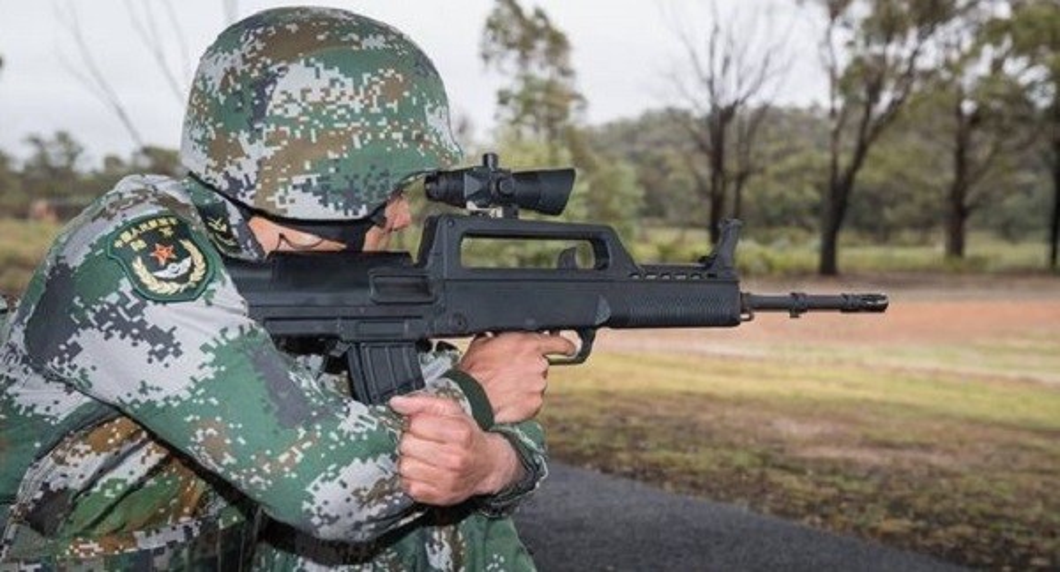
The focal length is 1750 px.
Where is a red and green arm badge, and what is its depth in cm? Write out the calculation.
Position in the image: (161, 258)
Opposite edges: (113, 232), (205, 285)
Size in pixels = √((205 − 113)² + (285 − 232)²) = 106 px
Actual size ≈ 9.2 cm
Distance = focal length × actual size ÷ size in pixels = 1750 × 9.2 ÷ 106 = 151.9 cm
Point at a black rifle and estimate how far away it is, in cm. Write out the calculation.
Position in the image: (497, 297)
Opposite edges: (242, 292), (884, 297)
Size in pixels = √((884 − 242)² + (297 − 292)²) = 642 px
Actual size ≈ 66.9 cm
Distance = focal length × actual size ÷ size in pixels = 1750 × 66.9 ÷ 642 = 182.4 cm
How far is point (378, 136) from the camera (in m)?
1.77
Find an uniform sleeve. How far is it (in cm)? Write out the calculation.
Position in the image: (214, 380)
Opposite edges: (59, 256), (405, 521)
Size in pixels = √((405 − 59)² + (521 − 256)²) = 436 px
Actual size ≈ 37.7 cm
Distance = focal length × actual size ÷ size in pixels = 1750 × 37.7 ÷ 436 = 151.3 cm
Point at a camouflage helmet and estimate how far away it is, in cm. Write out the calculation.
Position in the image: (315, 113)
Opposite edges: (188, 113), (446, 113)
Size in pixels = 446 − 188 = 258 px
Actual size ≈ 25.8 cm
Distance = focal length × actual size ÷ size in pixels = 1750 × 25.8 ÷ 258 = 175.0 cm
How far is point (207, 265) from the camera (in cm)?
153.7
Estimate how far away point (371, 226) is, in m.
1.82
